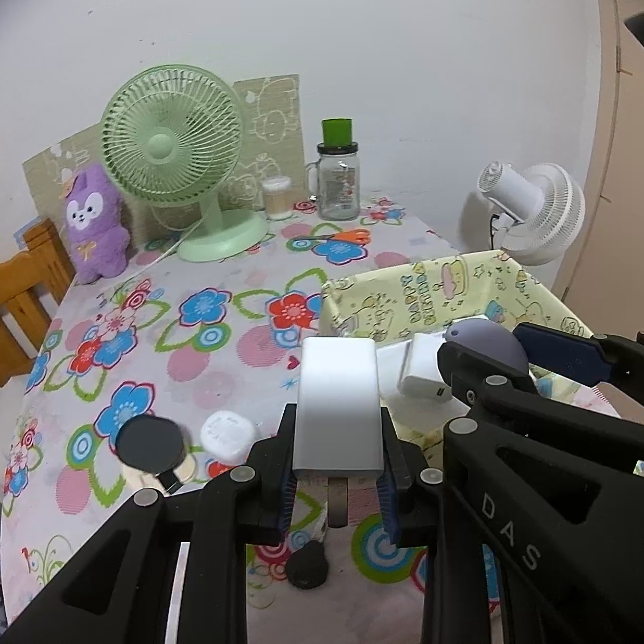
1. If the arm reached for the image centre instead of the black disc at [149, 441], which way would it need to shift to reach the black disc at [149, 441], left or right?
Left.
2. If the white rectangular charger block at [335, 409] were shoved straight toward the purple plush at [92, 221], which way would it slide in the camera's view, right or left?
Left.
3. If they were exactly equal in size, which would fill less of the frame: the purple plush at [92, 221] or the black disc at [149, 441]?
The purple plush.
4. To stop the purple plush at [92, 221] from being pushed sideways into the small black knob at [306, 571], which side of the purple plush at [92, 221] should a stopper go on, right or left, as the camera sees it?
Right.
5. If the arm is centered on the small black knob at [306, 571] and needs to be centered on the black disc at [149, 441], does it move right or left in the camera view?
Left.
